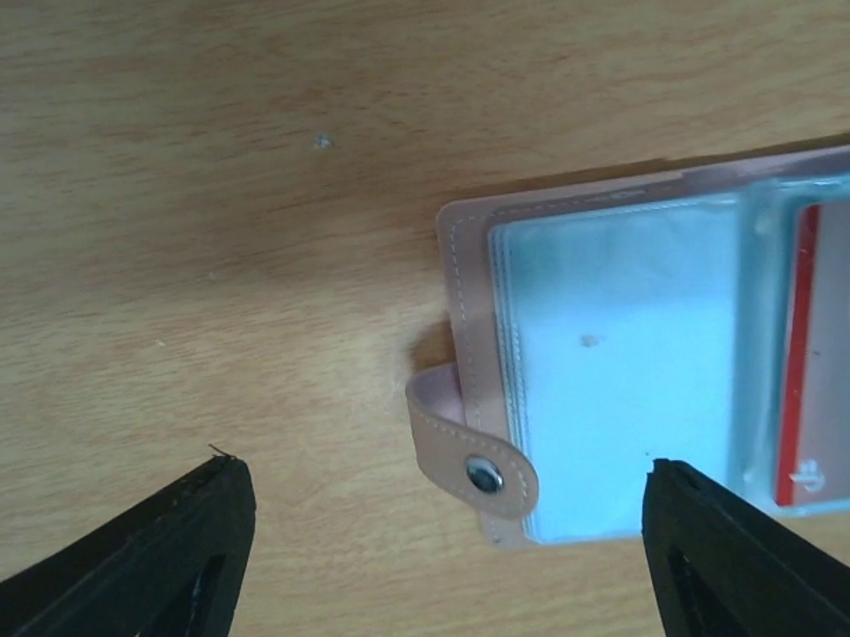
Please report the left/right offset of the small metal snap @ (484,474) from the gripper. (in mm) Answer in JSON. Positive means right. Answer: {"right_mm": 8}
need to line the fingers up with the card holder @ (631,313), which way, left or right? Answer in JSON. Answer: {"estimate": "right"}
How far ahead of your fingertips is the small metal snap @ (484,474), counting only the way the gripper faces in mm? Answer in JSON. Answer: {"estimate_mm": 18}
